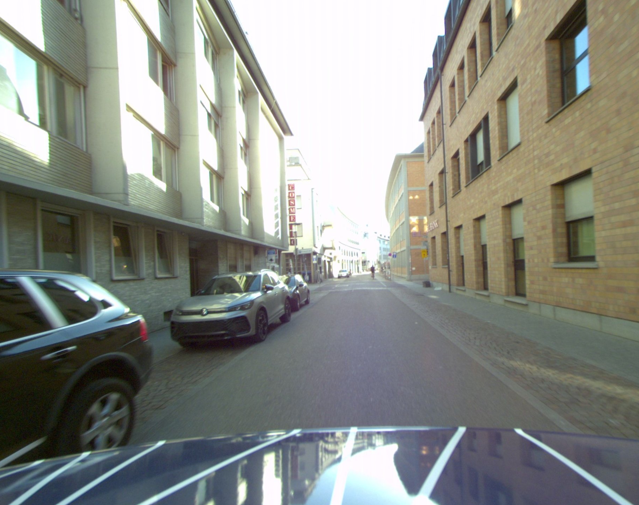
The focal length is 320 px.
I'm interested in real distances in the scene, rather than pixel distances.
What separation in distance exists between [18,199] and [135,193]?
2967 millimetres

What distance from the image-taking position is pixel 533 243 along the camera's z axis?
334 inches

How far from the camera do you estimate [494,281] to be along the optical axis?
11259 millimetres

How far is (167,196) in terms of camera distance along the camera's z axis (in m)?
10.3

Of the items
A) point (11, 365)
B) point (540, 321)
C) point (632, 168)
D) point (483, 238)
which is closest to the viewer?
point (11, 365)

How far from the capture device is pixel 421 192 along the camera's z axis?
34550mm

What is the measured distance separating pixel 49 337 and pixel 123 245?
954 cm

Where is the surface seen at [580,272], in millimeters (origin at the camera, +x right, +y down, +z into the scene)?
(6307, 470, 7013)

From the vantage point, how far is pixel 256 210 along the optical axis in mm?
18404

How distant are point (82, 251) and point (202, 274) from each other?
6845 mm

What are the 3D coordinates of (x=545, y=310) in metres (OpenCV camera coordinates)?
(6.07, 1.54, 7.85)

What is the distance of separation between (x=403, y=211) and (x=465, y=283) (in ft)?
77.0

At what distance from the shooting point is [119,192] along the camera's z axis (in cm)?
767

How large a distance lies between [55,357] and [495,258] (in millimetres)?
12065

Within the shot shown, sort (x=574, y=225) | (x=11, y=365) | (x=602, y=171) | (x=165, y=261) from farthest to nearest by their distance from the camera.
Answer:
(x=165, y=261), (x=574, y=225), (x=602, y=171), (x=11, y=365)

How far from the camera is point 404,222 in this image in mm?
36311

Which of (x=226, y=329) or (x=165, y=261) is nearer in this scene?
(x=226, y=329)

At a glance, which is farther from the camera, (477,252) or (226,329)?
(477,252)

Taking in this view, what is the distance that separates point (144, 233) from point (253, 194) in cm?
939

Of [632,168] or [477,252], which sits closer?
[632,168]

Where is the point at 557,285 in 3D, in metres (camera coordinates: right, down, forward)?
(6.00, 0.81, 7.36)

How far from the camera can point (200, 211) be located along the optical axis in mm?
11267

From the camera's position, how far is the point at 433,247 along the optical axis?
2239 cm
